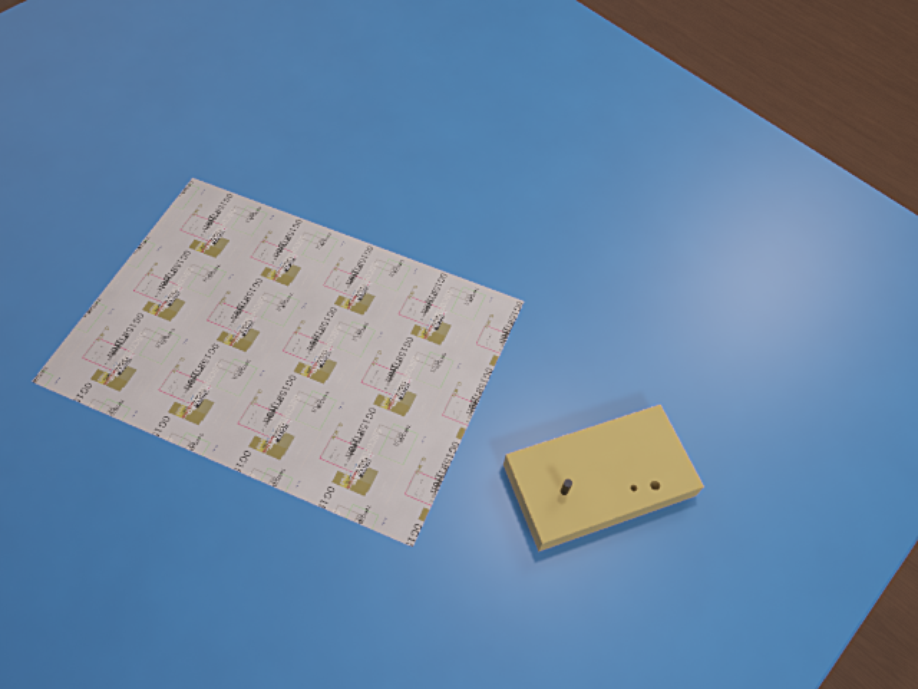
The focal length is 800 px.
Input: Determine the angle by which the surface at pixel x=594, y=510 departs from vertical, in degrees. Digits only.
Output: 90
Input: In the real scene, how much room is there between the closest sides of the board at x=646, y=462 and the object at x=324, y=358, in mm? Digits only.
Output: 34
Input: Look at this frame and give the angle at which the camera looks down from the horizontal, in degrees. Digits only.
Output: 60
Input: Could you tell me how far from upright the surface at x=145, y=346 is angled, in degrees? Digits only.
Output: 90
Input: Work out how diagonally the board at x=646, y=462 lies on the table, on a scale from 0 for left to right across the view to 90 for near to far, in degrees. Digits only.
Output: 20
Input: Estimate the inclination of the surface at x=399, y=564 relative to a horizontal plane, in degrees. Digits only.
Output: 0
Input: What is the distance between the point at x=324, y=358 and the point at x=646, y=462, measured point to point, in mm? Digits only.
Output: 241
